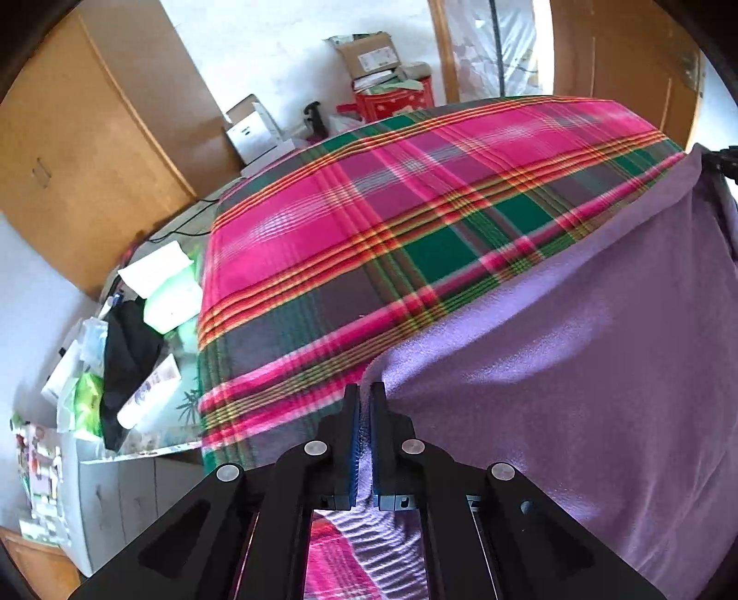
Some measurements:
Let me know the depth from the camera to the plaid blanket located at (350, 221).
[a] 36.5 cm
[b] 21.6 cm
b
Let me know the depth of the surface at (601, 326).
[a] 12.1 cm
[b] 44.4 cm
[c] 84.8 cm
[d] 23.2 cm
a
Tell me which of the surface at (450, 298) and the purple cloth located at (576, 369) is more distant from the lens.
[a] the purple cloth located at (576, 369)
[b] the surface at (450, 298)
b
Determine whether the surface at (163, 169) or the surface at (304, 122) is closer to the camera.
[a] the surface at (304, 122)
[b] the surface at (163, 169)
b
